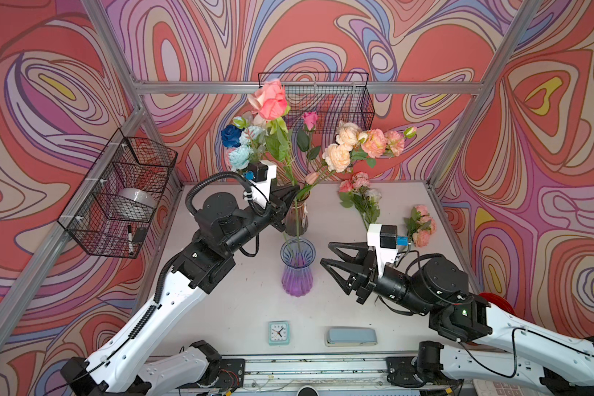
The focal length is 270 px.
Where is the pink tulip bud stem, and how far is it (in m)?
(310, 178), 0.832 m
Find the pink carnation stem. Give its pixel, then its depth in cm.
(377, 144), 70.5 cm
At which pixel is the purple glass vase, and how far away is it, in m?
(297, 255), 0.817 m
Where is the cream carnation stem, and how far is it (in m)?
(336, 156), 0.716 m
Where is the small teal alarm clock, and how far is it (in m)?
(278, 331), 0.796 m
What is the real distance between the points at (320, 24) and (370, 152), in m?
0.445
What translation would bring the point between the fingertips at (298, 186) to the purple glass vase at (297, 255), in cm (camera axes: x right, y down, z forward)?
0.2, 19.3, 22.5
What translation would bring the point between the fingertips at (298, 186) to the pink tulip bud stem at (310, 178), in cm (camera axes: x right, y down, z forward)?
4.2, -4.4, 24.0
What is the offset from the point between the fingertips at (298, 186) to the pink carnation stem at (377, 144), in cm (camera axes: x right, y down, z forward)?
21.1, -12.1, 11.3
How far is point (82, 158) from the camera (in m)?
0.709
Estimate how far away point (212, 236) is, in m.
0.440
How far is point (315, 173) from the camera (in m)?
0.831
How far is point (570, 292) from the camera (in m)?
0.646
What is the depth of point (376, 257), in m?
0.453
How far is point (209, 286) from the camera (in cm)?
47.0
